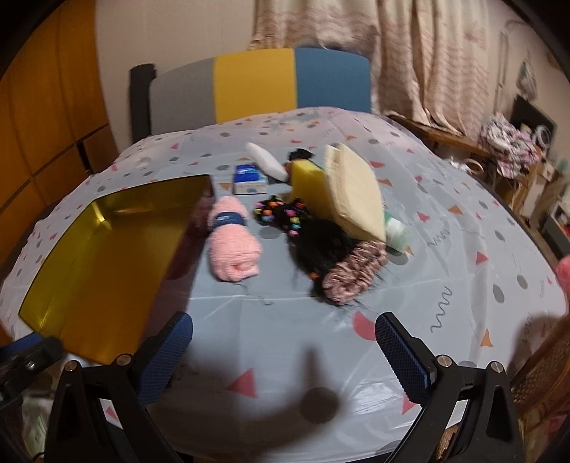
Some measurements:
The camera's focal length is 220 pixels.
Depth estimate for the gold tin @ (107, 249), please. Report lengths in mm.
266
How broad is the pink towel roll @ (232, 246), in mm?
53
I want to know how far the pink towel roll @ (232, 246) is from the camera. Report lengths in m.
0.214
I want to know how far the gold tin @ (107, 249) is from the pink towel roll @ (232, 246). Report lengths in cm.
23.6
